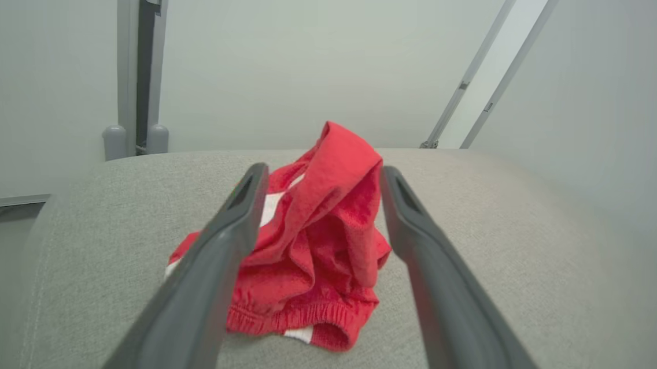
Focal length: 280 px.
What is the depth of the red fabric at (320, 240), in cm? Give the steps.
Real span ≈ 13.9 cm
Endpoints: (298, 328), (348, 130)
Span in the image = √((348 − 298)² + (328 − 130)²) = 204 px
Distance = focal length × real span / span in the image = 280 × 13.9 / 204 = 19.1 cm
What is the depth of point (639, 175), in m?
0.643
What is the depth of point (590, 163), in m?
0.741
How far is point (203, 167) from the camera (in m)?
0.354
